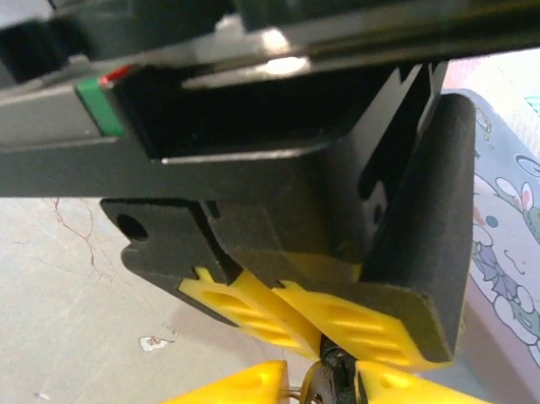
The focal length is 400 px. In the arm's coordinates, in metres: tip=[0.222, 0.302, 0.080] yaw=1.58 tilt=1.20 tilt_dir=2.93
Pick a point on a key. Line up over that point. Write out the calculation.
Key: at (320, 403)
Where the gripper would land: (322, 382)
Offset right in the picture ≈ 0.001 m
Offset up in the picture ≈ -0.004 m
Picture right, in the arm's axes = (cos(yaw), sin(yaw)) = (cos(1.58), sin(1.58)) = (-0.009, 1.000)
Picture up, in the arm's axes = (-sin(yaw), cos(yaw)) = (-1.000, -0.009)
Move = offset right × picture right + offset up × picture up = 0.001 × (-0.009, 1.000) + (-0.004) × (-1.000, -0.009) = (0.004, 0.001) m
Goal = tip + move = (0.222, 0.302) + (0.004, 0.001) = (0.226, 0.303) m
Distance to move = √(0.004² + 0.001²) = 0.004 m
Lined up to begin with (within 0.02 m)? 0.004 < 0.02, so yes
